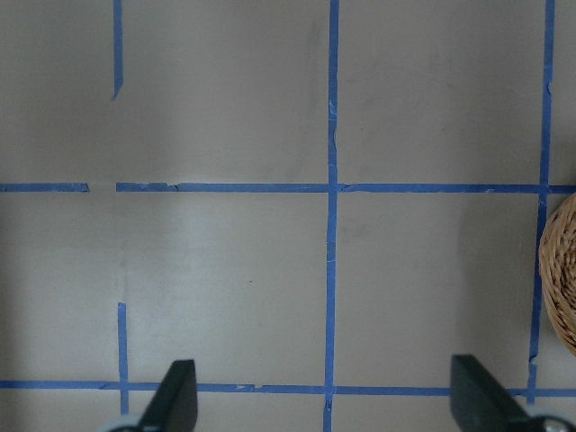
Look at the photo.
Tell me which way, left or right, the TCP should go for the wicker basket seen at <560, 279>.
right
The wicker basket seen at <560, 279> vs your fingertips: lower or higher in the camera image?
higher
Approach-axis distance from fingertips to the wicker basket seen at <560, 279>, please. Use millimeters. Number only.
245
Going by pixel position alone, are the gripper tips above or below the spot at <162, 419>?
above
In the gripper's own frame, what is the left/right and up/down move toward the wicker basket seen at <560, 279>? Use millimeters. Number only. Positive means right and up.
[249, -28]
